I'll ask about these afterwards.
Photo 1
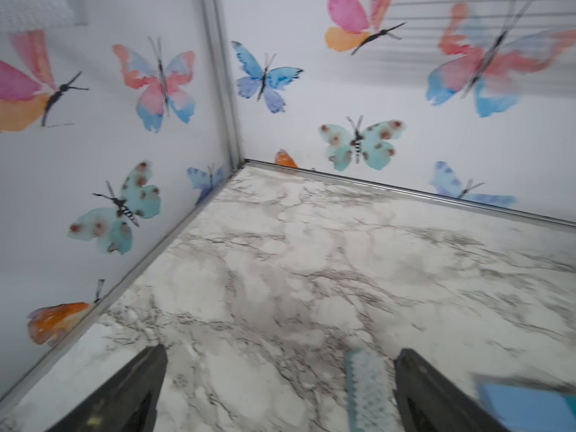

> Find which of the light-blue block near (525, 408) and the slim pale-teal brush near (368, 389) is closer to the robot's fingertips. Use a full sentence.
Of the light-blue block near (525, 408) and the slim pale-teal brush near (368, 389), the manipulator's fingertips sit nearer to the slim pale-teal brush.
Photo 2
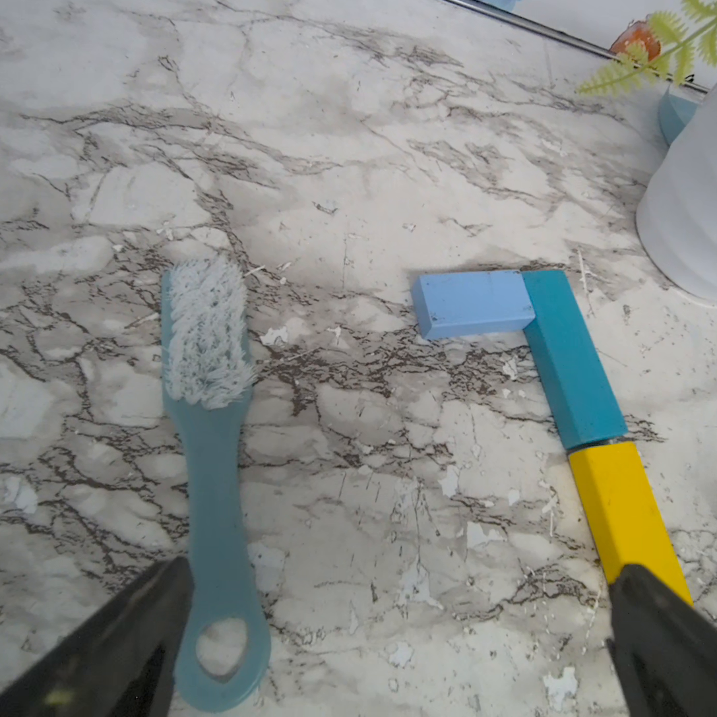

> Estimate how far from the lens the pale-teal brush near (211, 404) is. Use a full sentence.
Along the camera's viewing axis, the pale-teal brush near (211, 404) is 17.9 centimetres out.
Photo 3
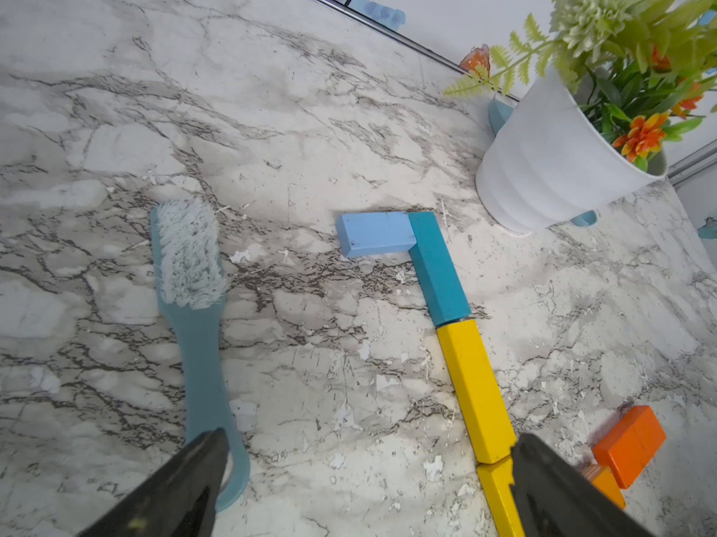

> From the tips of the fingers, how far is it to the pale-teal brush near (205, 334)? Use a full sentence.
From the fingertips, the distance to the pale-teal brush near (205, 334) comes to 11.8 centimetres.
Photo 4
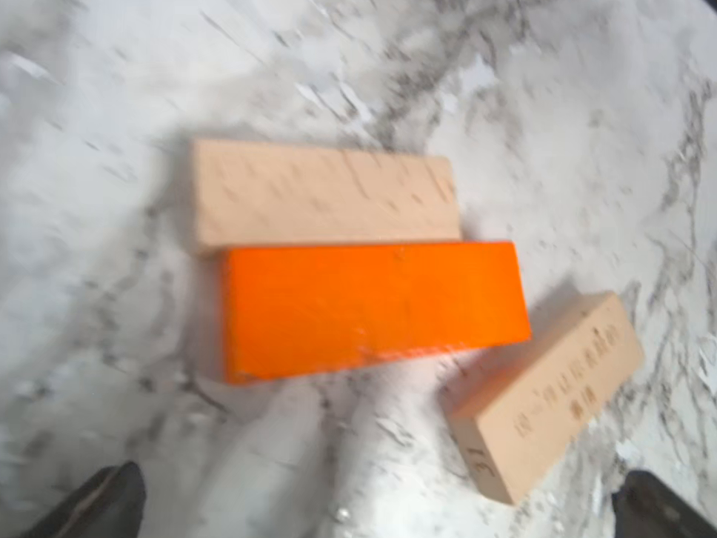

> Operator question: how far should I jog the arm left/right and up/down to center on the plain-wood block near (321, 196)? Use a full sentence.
For a straight-on approach to the plain-wood block near (321, 196), shift the end effector 1.3 centimetres to the left and 2.9 centimetres up.
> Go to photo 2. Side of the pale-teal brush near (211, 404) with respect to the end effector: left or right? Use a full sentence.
With respect to the fingers, the pale-teal brush near (211, 404) is located on the left.
